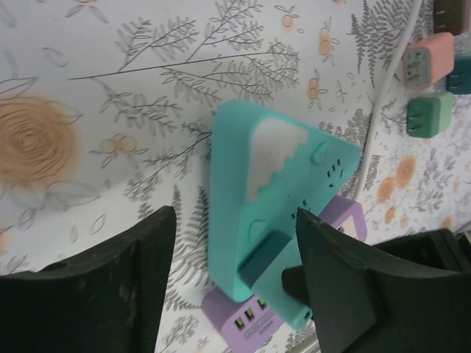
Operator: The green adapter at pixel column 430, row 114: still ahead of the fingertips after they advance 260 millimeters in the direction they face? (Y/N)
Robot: N.
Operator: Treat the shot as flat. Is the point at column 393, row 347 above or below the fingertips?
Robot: Below.
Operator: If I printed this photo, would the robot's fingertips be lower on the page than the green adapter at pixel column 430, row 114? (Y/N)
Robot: Y.
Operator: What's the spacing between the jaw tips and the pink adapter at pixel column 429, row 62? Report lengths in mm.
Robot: 255 millimeters.
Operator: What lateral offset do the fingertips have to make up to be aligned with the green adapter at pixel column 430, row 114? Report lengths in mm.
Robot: Right: 202 millimeters.
